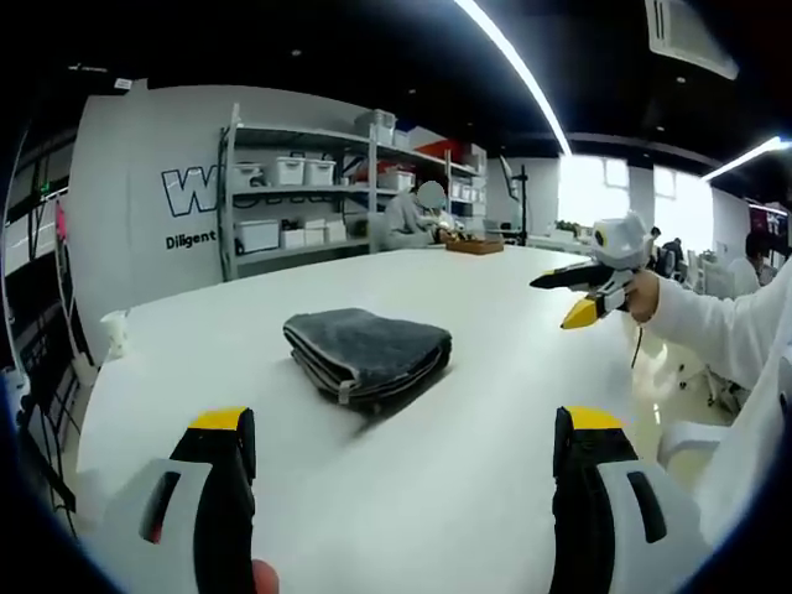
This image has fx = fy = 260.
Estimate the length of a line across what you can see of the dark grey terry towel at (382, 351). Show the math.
Physical size: about 20.6 cm
Endpoints: (299, 362), (451, 343)
Size in the image = sqrt((451 - 299)^2 + (362 - 343)^2) = 153 px
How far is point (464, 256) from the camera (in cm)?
134.7
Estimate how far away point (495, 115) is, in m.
3.479
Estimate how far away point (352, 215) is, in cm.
326.5
